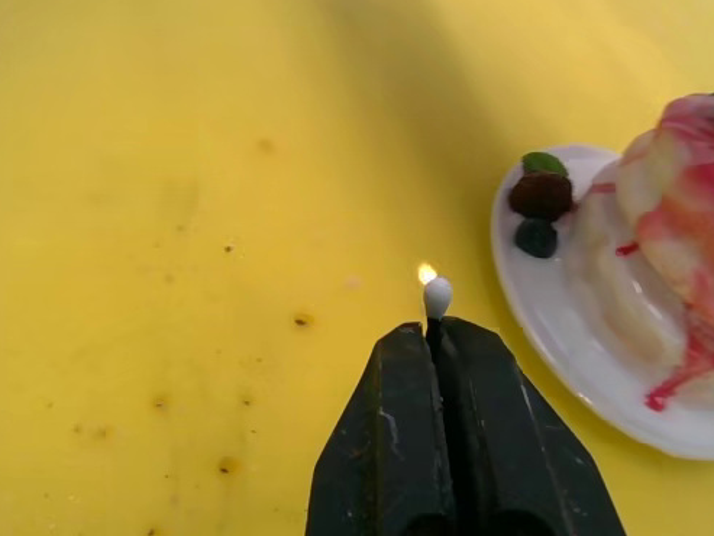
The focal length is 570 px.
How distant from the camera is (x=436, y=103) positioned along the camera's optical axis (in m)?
0.229

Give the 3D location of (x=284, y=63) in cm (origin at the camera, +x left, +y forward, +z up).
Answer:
(2.6, 21.1, 7.5)

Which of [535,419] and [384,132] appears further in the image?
[384,132]

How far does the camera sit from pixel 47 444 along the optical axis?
12.2cm

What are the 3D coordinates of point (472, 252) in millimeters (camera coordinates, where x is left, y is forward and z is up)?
(-40, 192, 5)

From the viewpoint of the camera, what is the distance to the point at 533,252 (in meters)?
0.183

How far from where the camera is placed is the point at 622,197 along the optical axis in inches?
6.50

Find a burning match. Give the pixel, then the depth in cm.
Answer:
[435, 297], 10.0 cm

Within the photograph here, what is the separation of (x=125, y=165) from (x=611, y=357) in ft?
0.503

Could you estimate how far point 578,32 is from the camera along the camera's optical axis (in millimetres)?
304

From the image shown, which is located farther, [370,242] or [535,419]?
[370,242]

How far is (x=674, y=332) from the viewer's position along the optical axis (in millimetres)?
156

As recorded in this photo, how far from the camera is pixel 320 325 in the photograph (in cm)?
15.6

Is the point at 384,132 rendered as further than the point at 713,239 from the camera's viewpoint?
Yes

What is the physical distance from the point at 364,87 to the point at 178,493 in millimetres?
157

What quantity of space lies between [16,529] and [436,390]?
92 mm

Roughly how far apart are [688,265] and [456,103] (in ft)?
0.393

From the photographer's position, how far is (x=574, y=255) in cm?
17.9
